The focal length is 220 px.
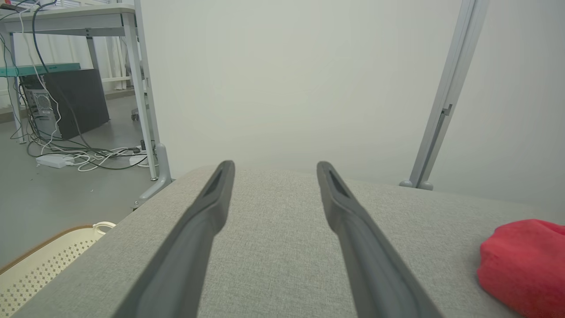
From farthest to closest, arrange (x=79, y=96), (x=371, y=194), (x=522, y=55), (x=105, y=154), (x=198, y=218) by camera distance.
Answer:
1. (x=79, y=96)
2. (x=105, y=154)
3. (x=522, y=55)
4. (x=371, y=194)
5. (x=198, y=218)

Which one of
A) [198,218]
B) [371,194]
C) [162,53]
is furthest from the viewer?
[162,53]

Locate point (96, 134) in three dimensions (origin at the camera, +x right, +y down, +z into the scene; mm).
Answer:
(-1449, -144, 1619)

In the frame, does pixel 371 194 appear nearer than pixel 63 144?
Yes

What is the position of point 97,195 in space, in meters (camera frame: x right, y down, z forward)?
(-0.857, 0.194, 0.966)

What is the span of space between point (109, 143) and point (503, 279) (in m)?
1.95

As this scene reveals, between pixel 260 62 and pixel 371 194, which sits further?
pixel 260 62

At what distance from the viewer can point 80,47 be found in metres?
2.42

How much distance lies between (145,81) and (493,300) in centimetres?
106.2

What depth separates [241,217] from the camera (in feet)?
1.10

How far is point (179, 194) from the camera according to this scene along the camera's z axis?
39.8cm

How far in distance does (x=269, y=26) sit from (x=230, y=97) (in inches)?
10.32

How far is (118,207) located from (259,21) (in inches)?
36.48

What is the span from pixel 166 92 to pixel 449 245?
92.6 centimetres

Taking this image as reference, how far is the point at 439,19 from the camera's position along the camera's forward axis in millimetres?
552

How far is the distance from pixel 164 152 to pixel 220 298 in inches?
33.62

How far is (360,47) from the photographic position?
61.6cm

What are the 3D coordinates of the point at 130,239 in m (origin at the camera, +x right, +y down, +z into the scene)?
(-0.213, 0.119, 0.294)

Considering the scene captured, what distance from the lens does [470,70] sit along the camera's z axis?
585mm

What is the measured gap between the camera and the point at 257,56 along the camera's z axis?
0.69m

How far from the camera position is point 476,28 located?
54.4 centimetres

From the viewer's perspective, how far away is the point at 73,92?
1.49 m
